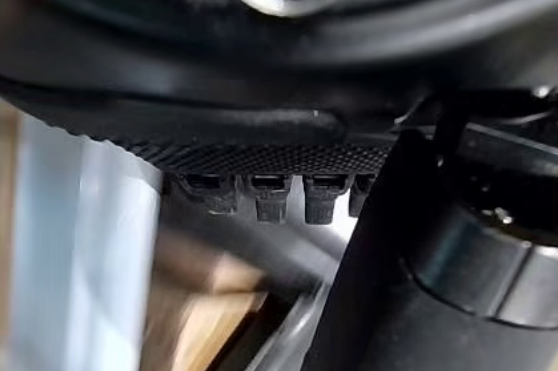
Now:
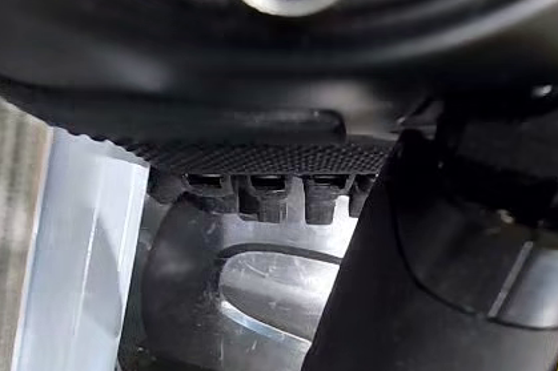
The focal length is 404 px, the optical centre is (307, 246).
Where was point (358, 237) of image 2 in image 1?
on the gripper
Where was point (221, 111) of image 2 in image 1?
on the gripper
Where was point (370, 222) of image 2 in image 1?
on the gripper
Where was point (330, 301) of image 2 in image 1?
on the gripper
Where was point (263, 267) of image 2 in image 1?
hidden
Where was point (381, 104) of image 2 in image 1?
on the gripper
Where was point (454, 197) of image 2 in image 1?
on the gripper
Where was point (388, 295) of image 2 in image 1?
on the gripper
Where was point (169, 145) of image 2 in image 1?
on the gripper
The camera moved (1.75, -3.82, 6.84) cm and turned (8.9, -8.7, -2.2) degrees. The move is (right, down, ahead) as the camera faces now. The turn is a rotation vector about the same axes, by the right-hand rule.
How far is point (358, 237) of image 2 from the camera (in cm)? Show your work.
Match in image 1: it moves with the camera, so can't triangulate
Depth ≈ 6.4 cm
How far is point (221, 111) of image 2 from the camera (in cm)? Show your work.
Match in image 1: it moves with the camera, so can't triangulate
Depth ≈ 5.6 cm
